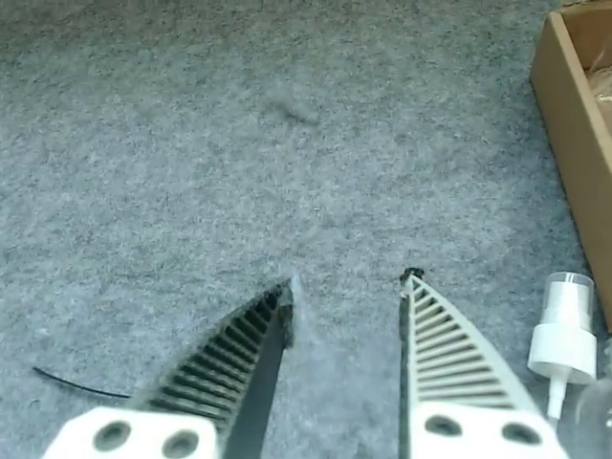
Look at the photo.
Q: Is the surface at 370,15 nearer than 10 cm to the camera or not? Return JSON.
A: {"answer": false}
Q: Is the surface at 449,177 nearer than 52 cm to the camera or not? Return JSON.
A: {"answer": true}
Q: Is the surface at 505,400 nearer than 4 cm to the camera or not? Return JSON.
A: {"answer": false}
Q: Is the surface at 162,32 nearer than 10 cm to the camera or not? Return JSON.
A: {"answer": false}
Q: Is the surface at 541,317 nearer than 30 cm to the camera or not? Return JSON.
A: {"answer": true}
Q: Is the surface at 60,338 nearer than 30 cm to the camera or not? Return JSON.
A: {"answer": true}
